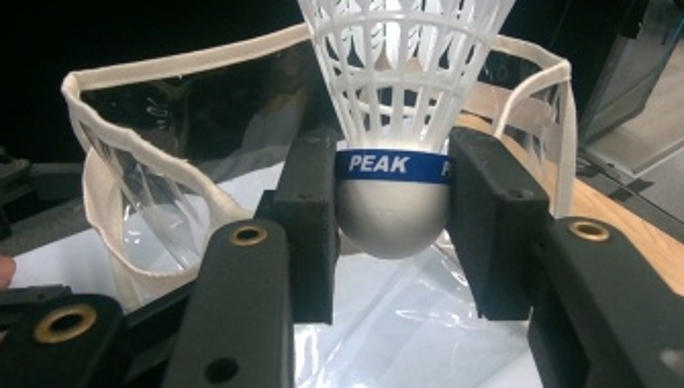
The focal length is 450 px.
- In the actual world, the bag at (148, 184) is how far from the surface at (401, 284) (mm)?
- Best guess: 222 millimetres.
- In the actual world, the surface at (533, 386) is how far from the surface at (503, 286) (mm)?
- Best guess: 272 millimetres.
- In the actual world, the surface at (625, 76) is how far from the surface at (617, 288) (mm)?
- Best guess: 1759 millimetres.
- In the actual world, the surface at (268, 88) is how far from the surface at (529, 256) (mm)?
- Best guess: 241 millimetres.
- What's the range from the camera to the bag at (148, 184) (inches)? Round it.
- Its depth is about 8 inches.
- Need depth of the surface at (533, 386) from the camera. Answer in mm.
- It's 305 millimetres away.
